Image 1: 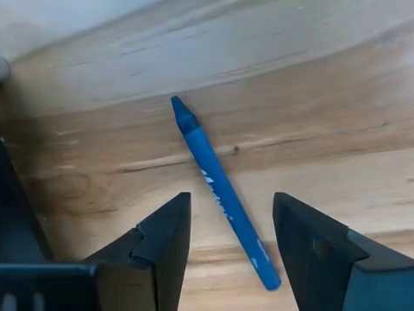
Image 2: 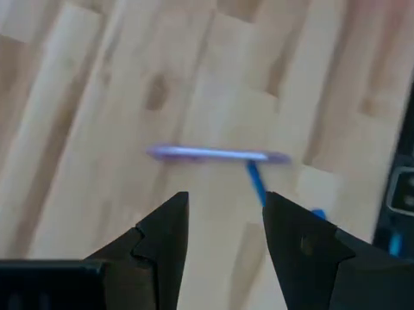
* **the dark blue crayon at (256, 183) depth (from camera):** 271 mm
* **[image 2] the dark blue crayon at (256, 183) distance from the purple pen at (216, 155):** 47 mm
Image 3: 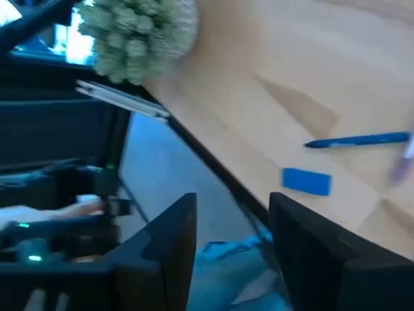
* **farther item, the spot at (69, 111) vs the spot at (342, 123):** The spot at (69, 111)
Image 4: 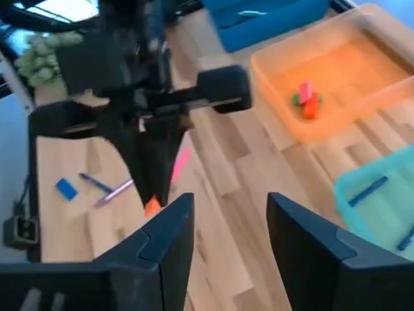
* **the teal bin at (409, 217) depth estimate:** 385 mm
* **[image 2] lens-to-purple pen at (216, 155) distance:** 265 mm
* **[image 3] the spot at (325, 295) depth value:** 66 mm
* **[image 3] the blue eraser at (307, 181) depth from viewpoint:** 282 mm
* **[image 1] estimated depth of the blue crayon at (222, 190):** 111 mm
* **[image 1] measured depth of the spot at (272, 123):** 102 mm
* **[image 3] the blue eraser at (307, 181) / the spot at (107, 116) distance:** 456 mm
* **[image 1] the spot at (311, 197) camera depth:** 108 mm
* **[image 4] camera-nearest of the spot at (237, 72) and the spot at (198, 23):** The spot at (237, 72)
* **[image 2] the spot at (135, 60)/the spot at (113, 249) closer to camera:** The spot at (113, 249)
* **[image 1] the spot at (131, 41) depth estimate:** 105 mm
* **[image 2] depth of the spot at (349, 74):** 288 mm
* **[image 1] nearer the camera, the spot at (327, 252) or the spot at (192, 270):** The spot at (327, 252)
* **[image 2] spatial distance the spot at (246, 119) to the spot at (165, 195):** 107 mm
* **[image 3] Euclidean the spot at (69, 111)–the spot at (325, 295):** 2912 mm
